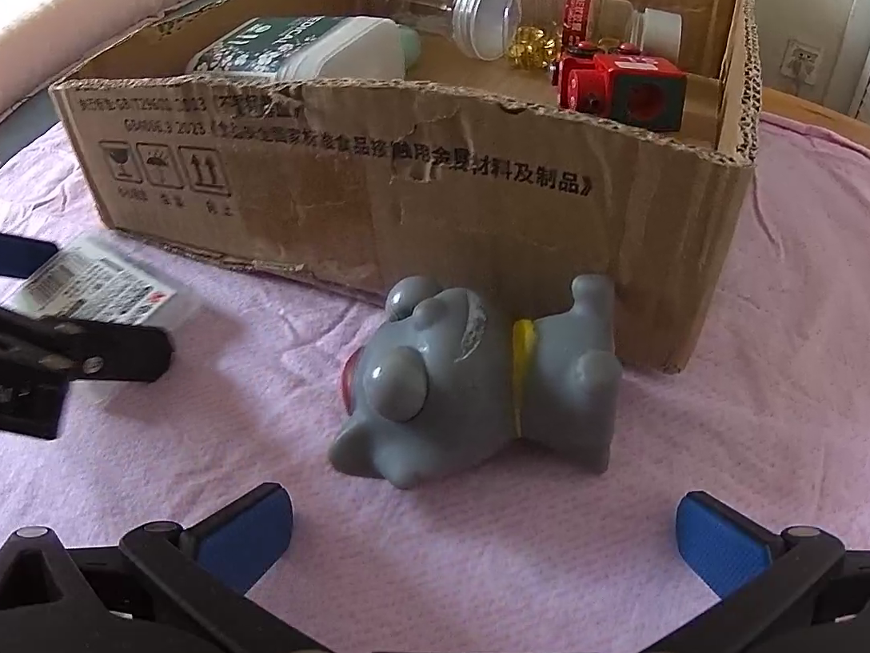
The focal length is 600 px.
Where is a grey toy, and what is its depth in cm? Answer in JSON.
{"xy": [450, 378], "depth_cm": 13.8}
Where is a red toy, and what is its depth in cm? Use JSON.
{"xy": [624, 86], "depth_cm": 22.9}
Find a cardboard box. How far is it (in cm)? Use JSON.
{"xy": [357, 187], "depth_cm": 16.2}
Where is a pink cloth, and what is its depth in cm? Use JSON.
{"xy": [836, 397], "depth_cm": 17.7}
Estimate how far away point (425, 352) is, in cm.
13.9
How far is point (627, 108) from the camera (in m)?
0.235
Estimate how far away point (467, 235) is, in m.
0.160
